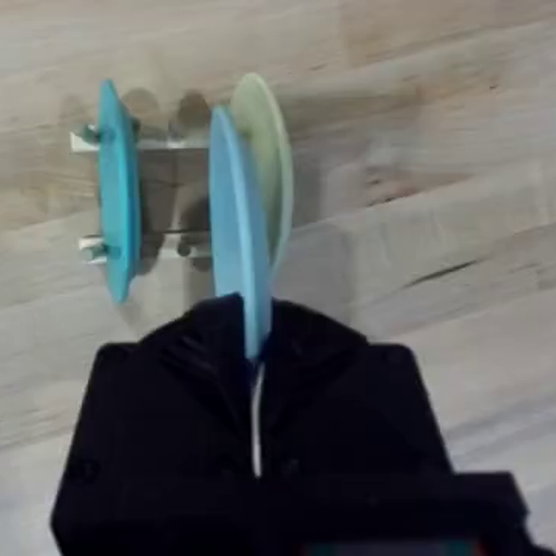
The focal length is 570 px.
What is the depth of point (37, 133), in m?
0.349
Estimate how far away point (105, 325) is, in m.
0.366
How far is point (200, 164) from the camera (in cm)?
36.1
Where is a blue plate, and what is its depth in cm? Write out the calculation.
Position in the image: (116, 138)
Edges: (114, 88), (125, 298)
Span in pixels = √((125 - 114)² + (298 - 88)²) = 210 px
Real span ≈ 10.0 cm
Depth = focal length · real span / span in pixels = 570 · 10.0 / 210 = 27.1 cm
